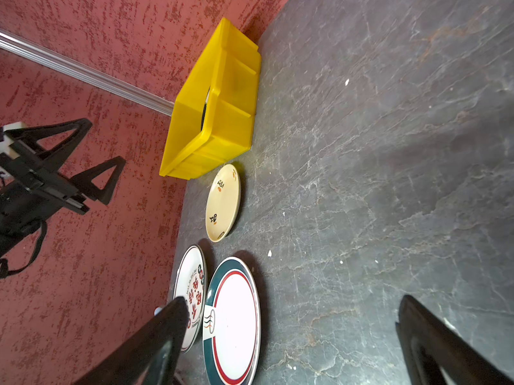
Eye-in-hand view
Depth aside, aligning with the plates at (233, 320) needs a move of 0.086 m left and 0.245 m down.
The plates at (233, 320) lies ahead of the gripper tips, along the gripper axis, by 0.158 m.
